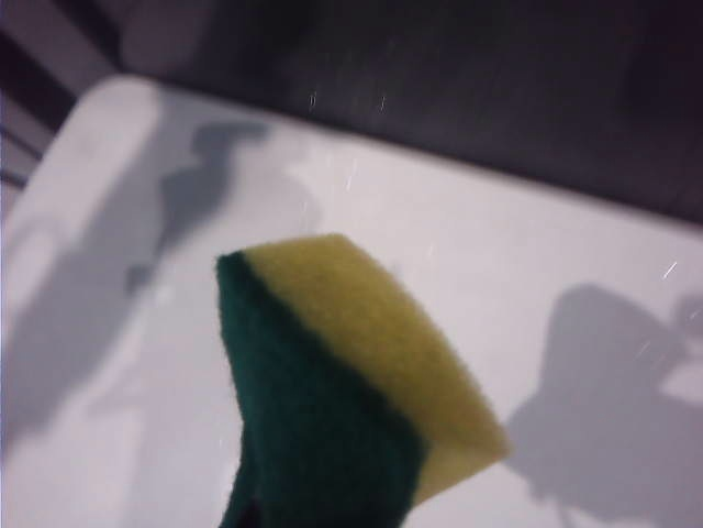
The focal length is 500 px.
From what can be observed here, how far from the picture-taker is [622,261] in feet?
1.07

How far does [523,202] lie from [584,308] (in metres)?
0.08

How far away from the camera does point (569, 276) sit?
0.33 m

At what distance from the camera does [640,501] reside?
0.28 meters

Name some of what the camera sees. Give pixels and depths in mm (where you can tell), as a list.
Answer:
- white desk (132,329): 370 mm
- sponge (352,384)

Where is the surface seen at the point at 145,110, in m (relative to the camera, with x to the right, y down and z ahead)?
(-0.184, -0.131, 0.435)

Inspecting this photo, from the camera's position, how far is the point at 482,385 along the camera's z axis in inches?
12.55

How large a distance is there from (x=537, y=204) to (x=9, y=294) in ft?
1.35

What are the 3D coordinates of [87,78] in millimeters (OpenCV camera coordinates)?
(-250, -170, 465)

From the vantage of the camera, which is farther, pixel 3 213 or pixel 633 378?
pixel 3 213

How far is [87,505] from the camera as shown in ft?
1.09

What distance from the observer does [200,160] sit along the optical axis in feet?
1.34

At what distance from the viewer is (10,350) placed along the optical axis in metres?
0.38

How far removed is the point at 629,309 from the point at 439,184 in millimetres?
150

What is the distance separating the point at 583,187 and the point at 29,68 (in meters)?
0.48

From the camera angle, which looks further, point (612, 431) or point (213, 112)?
point (213, 112)

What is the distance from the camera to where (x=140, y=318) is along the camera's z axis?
1.221 feet
